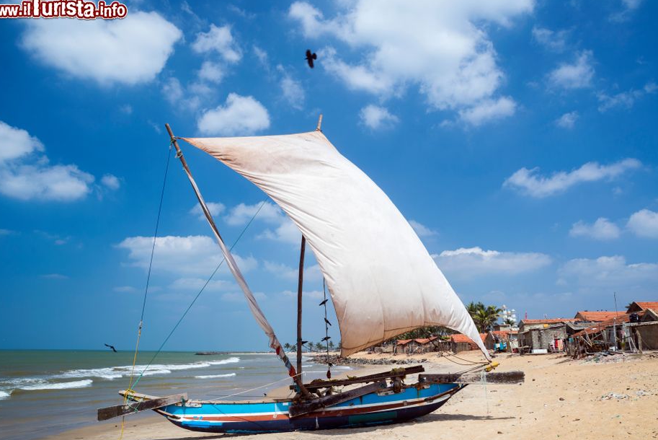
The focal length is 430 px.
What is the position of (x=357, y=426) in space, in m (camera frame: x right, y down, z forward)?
(0.73, 5.33, 10.99)

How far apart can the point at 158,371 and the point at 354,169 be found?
4870cm

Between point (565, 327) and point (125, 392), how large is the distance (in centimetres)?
3472

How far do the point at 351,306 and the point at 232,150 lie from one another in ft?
17.6

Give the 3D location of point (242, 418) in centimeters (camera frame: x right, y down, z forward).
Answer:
(-220, 506, 1092)

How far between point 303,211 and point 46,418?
15.2m

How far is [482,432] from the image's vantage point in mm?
8956

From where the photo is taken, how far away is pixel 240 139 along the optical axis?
1254 cm

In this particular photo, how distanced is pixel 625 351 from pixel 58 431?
2766 centimetres

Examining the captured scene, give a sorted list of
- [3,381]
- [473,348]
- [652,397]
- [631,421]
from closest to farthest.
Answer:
[631,421]
[652,397]
[3,381]
[473,348]

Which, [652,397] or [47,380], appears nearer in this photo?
[652,397]

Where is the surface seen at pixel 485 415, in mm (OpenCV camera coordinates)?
(4231, 5267, 11415)

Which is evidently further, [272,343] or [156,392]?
[156,392]

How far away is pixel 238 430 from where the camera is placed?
11052 mm

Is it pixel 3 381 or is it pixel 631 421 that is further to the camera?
pixel 3 381

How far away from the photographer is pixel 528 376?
21.0 metres

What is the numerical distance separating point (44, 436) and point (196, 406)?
6.68 metres

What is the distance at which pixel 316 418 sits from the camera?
35.8 ft

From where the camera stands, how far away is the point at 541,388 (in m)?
15.7

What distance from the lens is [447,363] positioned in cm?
4256

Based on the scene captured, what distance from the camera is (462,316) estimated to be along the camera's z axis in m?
11.7

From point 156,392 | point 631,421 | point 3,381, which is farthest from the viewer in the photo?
point 3,381

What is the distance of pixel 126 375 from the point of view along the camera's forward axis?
45770mm
